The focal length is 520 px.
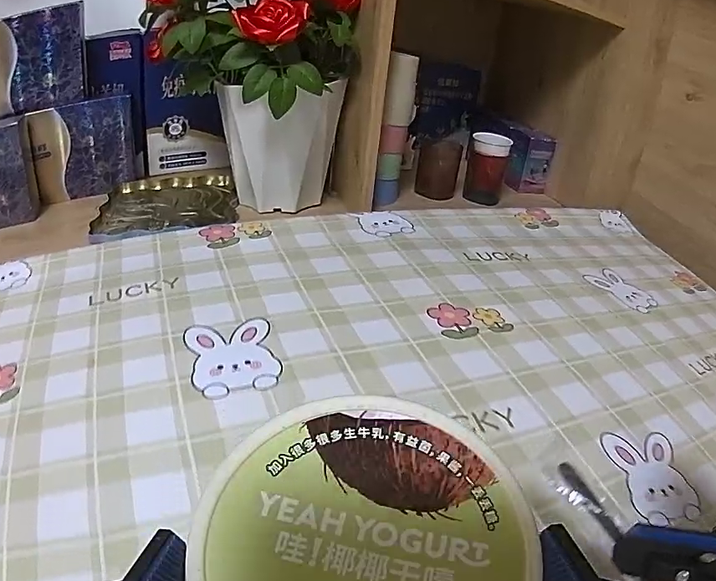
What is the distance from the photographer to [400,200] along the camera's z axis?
0.81 meters

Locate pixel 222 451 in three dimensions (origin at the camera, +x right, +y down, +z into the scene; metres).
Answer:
(-0.089, 0.103, 0.315)

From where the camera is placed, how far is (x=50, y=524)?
0.25 metres

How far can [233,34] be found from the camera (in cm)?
54.0

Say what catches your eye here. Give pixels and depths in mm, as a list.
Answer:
- round yogurt tub (361, 573): 94 mm
- top stand blue boxes (38, 63): 603 mm

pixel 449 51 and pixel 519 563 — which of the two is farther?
pixel 449 51

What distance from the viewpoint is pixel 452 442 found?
11.9cm

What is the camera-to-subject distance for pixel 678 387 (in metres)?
0.43

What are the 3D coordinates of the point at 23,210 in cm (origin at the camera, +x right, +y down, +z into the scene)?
(-50.8, -14.9, 67.0)

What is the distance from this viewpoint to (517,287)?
0.55 m

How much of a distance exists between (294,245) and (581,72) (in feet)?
2.06

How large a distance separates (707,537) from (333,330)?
0.33 m

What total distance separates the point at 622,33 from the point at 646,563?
2.731 ft

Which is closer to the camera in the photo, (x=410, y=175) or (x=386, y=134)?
(x=386, y=134)

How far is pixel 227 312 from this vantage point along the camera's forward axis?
0.45 meters

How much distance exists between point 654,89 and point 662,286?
0.41 meters

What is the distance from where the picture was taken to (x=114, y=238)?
612 millimetres

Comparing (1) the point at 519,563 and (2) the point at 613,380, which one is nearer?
(1) the point at 519,563
